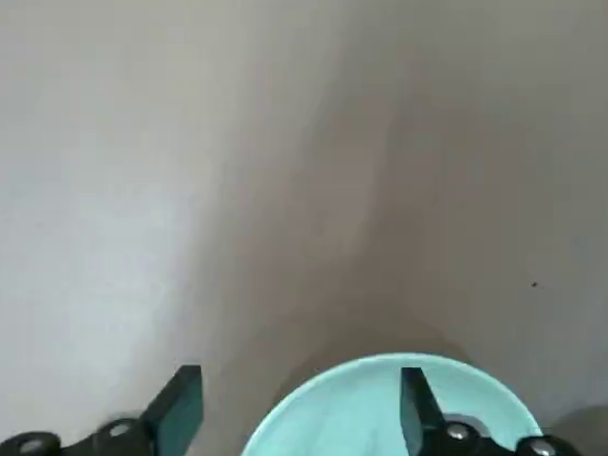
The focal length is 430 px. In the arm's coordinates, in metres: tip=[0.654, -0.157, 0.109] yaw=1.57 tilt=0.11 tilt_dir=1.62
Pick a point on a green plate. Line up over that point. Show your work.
Green plate: at (335, 439)
Spot straight below the gripper: (295, 301)
Gap right in the picture ≈ 0.024 m
Gap up in the picture ≈ -0.091 m
Picture right, in the arm's axes = (cos(yaw), sin(yaw)) = (cos(1.57), sin(1.57)) = (0.001, 1.000)
Picture up, in the arm's axes = (-sin(yaw), cos(yaw)) = (-1.000, 0.001)
Move = gap right * picture right + gap up * picture up = 0.024 * (0.001, 1.000) + (-0.091) * (-1.000, 0.001) = (0.091, 0.024) m
Goal = tip + move = (0.654, -0.157) + (0.091, 0.024) = (0.745, -0.133) m
Distance to move = sqrt(0.091^2 + 0.024^2) = 0.094 m
Lined up before the move (within 0.02 m)? 0.094 >= 0.02, so no
